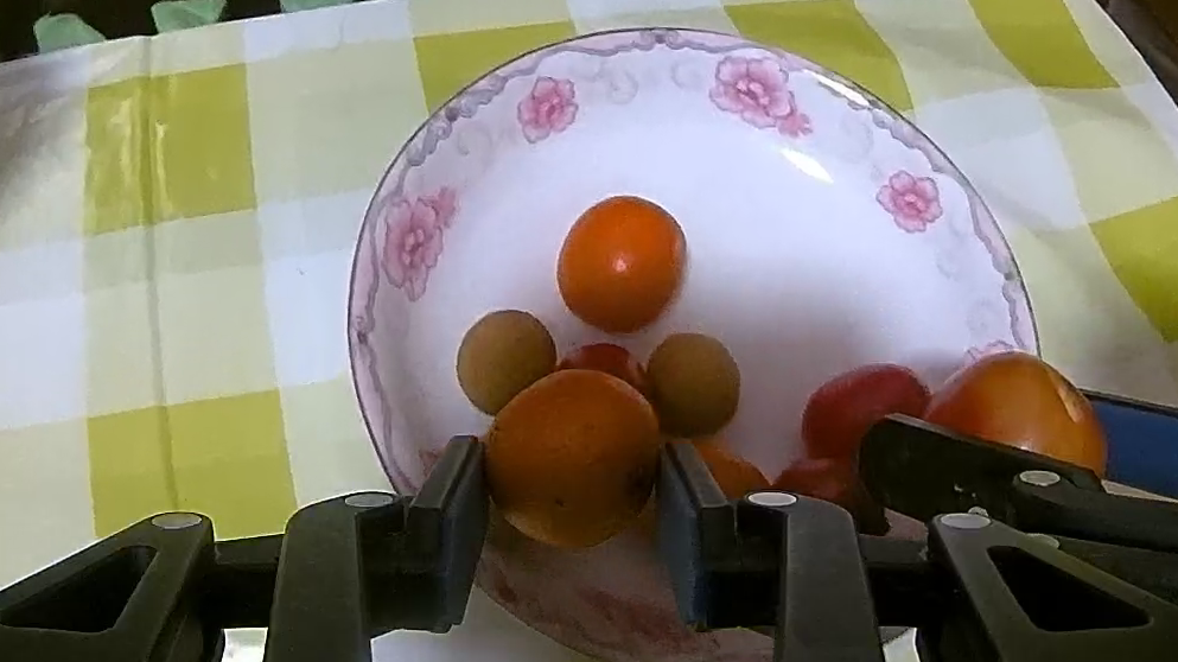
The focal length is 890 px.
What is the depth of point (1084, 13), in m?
0.343
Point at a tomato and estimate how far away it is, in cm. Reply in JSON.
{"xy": [1007, 399], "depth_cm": 16.2}
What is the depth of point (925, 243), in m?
0.252
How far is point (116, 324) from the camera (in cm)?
22.3
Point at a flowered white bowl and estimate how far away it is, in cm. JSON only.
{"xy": [835, 239], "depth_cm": 26.1}
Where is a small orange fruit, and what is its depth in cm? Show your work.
Pixel: (625, 254)
Opposite edges: (586, 321), (656, 205)
Span in pixels = sqrt((656 - 586)**2 + (321 - 205)**2) = 135 px
True span ~ 3.4 cm
Distance = focal length * true span / span in pixels = 890 * 3.4 / 135 = 22.4 cm
